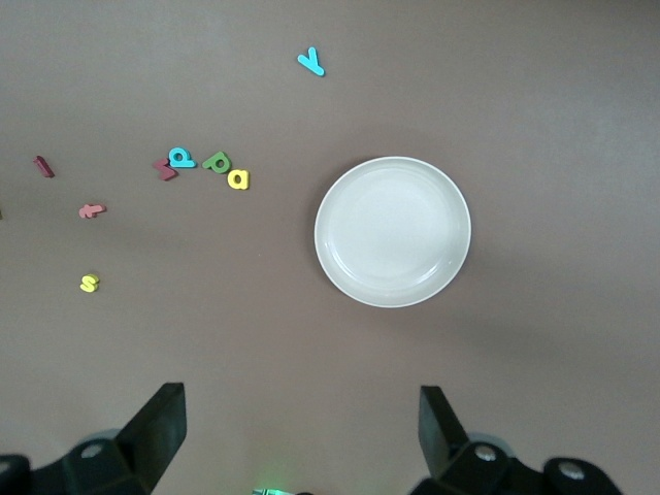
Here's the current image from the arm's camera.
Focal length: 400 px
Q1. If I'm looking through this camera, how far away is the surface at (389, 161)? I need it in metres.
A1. Roughly 0.491m.

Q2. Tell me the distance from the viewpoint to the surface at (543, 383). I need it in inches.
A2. I'd say 22.9in.

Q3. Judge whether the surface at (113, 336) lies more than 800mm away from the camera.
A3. nope

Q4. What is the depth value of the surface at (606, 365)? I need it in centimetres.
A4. Roughly 57.1cm.

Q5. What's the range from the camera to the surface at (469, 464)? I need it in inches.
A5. 3.9in, roughly.

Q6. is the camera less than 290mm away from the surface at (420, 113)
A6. nope

